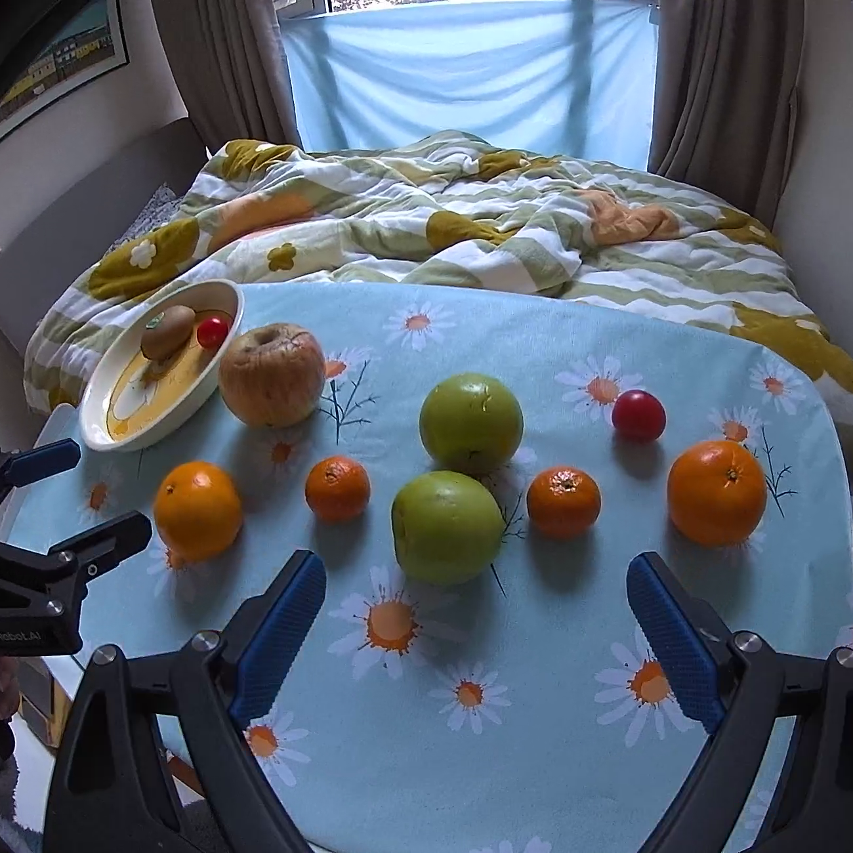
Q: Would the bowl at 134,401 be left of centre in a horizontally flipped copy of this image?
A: no
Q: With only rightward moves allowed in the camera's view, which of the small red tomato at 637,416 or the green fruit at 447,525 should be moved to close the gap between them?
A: the green fruit
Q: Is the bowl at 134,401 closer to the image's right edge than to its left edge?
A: no
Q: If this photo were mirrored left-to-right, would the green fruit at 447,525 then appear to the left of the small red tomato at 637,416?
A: no
